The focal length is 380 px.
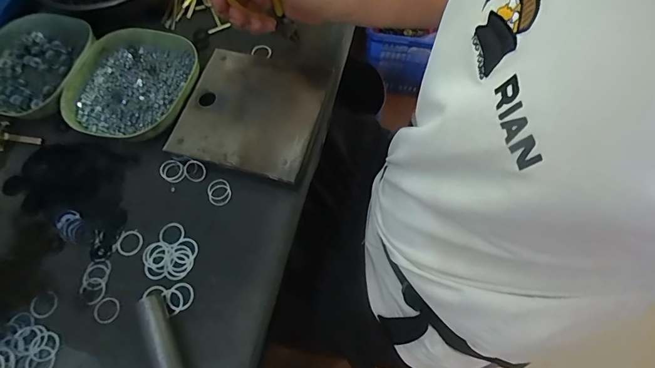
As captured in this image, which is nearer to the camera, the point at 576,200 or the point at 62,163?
the point at 576,200

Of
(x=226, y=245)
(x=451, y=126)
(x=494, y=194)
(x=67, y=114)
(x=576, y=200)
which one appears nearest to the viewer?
(x=576, y=200)

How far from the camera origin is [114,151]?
1.381 feet

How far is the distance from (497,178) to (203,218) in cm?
28.8

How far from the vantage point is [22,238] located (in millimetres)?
391

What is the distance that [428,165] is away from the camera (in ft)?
1.099

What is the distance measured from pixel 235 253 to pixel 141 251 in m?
0.096

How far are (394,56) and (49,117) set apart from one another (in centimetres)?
95.6

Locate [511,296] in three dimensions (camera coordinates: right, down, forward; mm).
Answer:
(157, 97, 325)

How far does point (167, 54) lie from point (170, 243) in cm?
24.9

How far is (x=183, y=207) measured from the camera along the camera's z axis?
403 mm

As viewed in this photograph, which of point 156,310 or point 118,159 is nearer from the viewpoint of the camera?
point 156,310

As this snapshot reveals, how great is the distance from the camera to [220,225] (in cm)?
39.5

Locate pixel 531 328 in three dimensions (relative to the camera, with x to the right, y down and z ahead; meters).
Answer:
(0.174, 0.123, 0.324)

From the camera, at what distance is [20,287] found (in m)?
0.370

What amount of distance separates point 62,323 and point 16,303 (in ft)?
0.167

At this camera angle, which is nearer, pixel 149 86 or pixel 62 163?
pixel 62 163

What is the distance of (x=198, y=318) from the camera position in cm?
35.2

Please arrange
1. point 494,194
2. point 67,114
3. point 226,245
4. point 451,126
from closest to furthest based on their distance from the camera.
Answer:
point 494,194
point 451,126
point 226,245
point 67,114

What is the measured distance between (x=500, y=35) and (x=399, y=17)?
277 millimetres

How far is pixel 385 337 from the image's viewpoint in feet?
1.684

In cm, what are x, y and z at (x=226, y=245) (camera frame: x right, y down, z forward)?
(-10.1, 6.2, 38.3)

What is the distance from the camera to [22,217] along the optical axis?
397 millimetres
